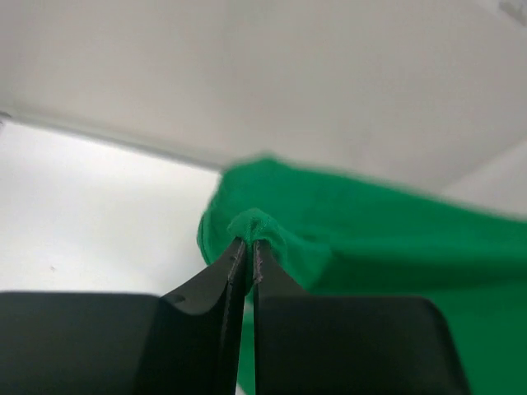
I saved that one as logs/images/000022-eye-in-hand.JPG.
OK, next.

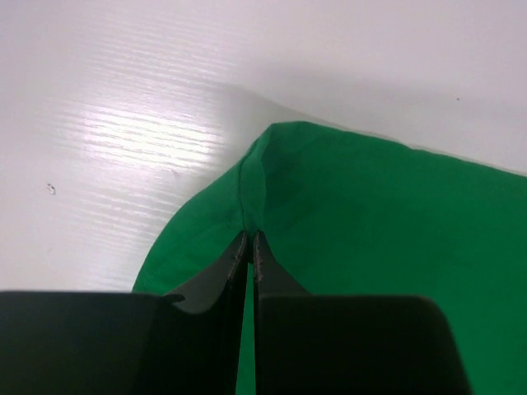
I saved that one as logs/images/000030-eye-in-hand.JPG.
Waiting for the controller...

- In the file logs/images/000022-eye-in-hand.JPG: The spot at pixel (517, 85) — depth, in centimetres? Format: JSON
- {"answer_cm": 63.9}
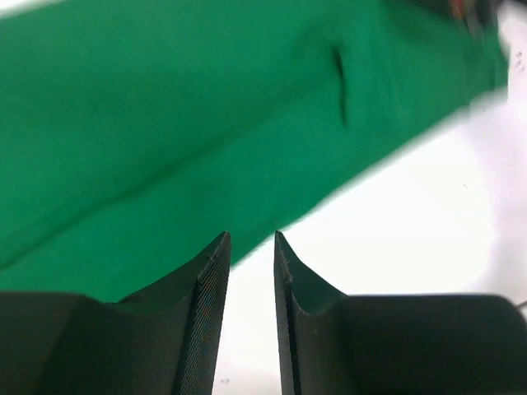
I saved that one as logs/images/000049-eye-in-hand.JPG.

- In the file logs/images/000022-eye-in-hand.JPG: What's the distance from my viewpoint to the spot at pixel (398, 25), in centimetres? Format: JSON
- {"answer_cm": 51.5}
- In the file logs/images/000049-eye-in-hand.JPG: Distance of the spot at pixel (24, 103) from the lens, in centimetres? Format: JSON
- {"answer_cm": 20.1}
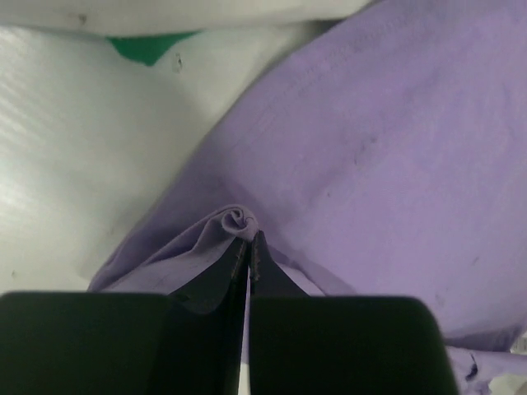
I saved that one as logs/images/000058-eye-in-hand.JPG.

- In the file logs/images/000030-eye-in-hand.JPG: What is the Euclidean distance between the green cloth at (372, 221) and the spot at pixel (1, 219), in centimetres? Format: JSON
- {"answer_cm": 23.8}
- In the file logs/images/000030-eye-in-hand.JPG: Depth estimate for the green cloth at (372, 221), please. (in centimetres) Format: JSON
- {"answer_cm": 21.6}
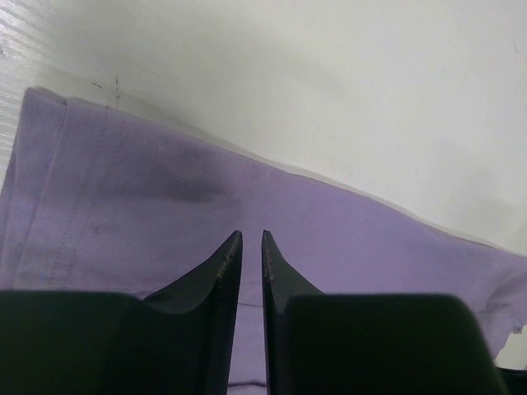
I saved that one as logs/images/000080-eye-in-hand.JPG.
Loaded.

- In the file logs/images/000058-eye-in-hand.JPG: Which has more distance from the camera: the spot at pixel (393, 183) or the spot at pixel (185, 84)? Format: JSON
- {"answer": "spot at pixel (393, 183)"}
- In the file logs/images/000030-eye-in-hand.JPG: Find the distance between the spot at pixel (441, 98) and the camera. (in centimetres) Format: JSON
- {"answer_cm": 20.4}
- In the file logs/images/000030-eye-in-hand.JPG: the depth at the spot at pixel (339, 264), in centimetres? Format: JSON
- {"answer_cm": 22.1}
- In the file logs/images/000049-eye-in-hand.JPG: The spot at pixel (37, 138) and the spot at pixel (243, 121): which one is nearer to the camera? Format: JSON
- {"answer": "spot at pixel (37, 138)"}
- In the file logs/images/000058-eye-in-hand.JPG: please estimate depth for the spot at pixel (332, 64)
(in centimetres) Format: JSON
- {"answer_cm": 16.2}
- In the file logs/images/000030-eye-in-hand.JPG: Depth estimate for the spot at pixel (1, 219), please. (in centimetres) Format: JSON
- {"answer_cm": 20.2}
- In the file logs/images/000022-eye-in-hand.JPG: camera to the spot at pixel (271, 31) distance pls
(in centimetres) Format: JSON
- {"answer_cm": 51.3}
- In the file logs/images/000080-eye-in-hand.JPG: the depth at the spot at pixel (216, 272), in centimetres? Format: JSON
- {"answer_cm": 9.6}
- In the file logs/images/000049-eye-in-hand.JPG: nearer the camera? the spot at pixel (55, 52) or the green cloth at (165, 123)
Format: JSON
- {"answer": "spot at pixel (55, 52)"}
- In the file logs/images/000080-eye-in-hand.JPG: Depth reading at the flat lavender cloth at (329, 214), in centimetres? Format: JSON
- {"answer_cm": 22.5}
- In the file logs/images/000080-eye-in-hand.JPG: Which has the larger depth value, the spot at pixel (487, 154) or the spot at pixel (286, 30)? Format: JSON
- {"answer": "spot at pixel (487, 154)"}
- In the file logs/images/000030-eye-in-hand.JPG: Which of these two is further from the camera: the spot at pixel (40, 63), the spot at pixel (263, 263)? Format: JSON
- {"answer": "spot at pixel (40, 63)"}
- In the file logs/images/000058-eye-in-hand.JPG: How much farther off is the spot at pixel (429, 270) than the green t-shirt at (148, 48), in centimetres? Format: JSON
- {"answer_cm": 17.7}
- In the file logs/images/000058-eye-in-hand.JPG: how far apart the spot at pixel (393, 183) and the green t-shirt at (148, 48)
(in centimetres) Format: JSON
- {"answer_cm": 17.7}
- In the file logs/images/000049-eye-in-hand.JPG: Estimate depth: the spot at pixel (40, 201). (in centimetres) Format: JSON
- {"answer_cm": 21.9}
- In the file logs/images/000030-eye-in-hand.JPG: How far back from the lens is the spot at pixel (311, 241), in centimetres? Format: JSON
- {"answer_cm": 21.6}
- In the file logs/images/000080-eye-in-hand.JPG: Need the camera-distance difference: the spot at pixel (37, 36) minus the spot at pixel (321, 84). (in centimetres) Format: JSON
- {"answer_cm": -6.4}
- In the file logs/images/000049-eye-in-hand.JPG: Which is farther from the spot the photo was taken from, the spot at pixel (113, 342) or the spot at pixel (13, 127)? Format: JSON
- {"answer": "spot at pixel (13, 127)"}
